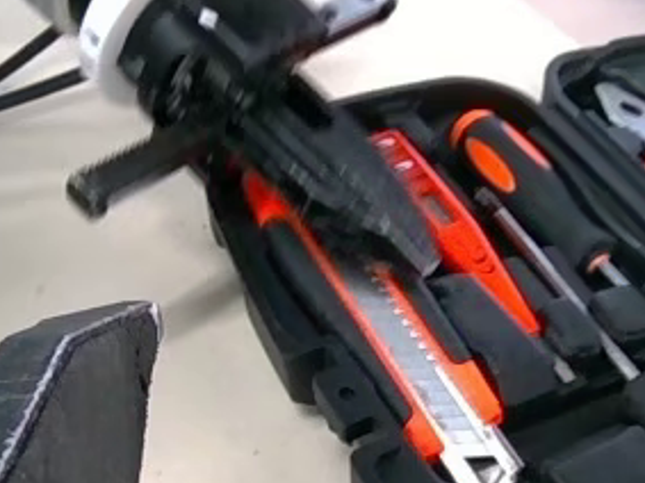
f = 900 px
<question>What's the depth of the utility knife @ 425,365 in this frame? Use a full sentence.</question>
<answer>The utility knife @ 425,365 is at a depth of 26.1cm.</answer>
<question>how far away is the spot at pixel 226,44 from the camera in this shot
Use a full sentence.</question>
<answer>The distance between the lens and the spot at pixel 226,44 is 24.9cm.</answer>
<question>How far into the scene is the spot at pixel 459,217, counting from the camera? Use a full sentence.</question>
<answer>The depth of the spot at pixel 459,217 is 30.7cm.</answer>
